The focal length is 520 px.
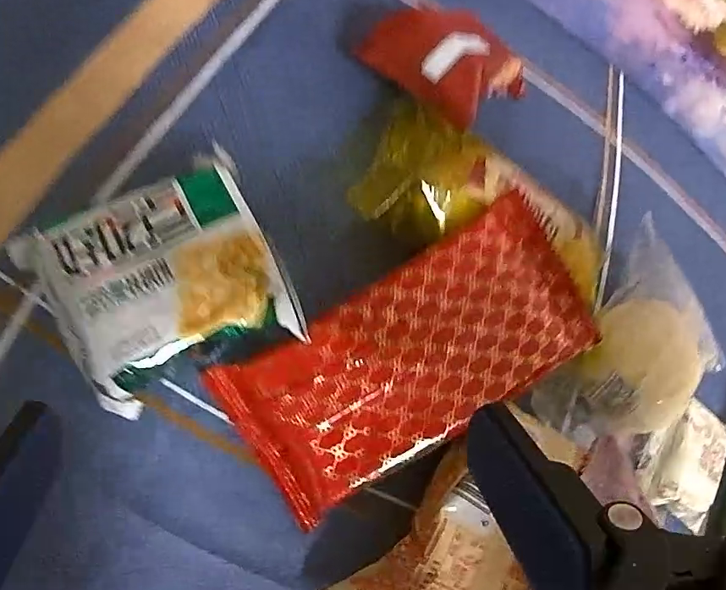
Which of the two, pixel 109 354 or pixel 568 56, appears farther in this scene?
pixel 568 56

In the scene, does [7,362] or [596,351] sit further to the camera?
[596,351]

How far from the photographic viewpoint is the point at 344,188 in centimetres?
19.8

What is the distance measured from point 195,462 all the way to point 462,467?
0.275 ft

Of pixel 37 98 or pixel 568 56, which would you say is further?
pixel 568 56

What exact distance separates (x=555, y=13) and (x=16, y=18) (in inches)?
12.30

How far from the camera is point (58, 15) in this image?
0.172 metres

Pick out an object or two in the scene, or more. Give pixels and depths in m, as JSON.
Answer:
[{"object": "red patterned pack", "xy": [400, 350], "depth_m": 0.161}, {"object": "beige pack", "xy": [434, 587], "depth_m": 0.133}, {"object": "gold pack", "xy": [417, 183], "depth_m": 0.172}, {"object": "green-and-white pack", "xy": [163, 276], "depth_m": 0.138}, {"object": "small red pack", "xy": [441, 56], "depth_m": 0.187}]

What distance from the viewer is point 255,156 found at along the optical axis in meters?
0.187

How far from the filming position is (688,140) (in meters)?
0.316

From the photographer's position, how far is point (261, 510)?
15.5cm

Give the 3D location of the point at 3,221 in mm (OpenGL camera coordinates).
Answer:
(-122, 24, -146)

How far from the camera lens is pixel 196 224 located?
143 millimetres

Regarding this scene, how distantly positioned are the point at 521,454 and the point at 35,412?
97mm

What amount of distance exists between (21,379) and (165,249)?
0.214ft

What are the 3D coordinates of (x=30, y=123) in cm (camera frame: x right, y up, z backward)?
(-12.3, 6.4, -15.7)

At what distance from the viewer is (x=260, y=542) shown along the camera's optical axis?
0.500 feet

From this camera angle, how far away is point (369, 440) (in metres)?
0.158
